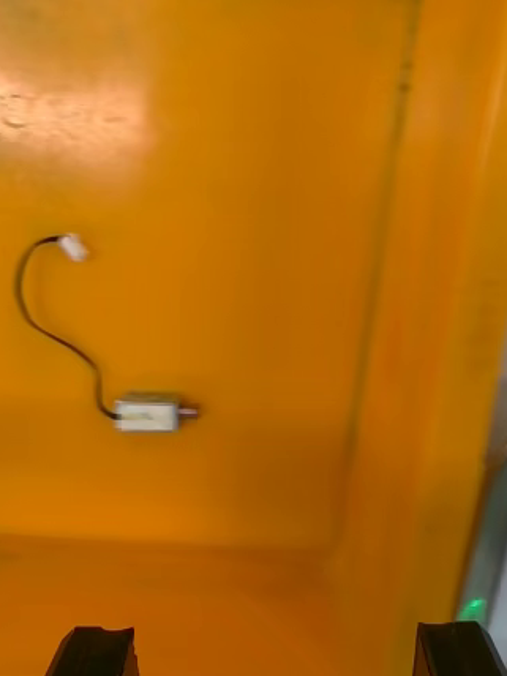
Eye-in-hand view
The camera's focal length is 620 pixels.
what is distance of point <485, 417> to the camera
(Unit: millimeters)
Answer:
Roughly 159 millimeters.
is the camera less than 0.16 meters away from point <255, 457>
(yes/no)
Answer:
No
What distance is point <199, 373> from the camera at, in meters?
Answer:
Looks like 0.223 meters.
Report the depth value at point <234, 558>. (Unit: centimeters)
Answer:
23.9 centimeters.
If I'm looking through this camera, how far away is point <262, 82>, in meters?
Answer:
Roughly 0.198 meters from the viewpoint.
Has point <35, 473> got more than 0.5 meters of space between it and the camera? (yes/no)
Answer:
No
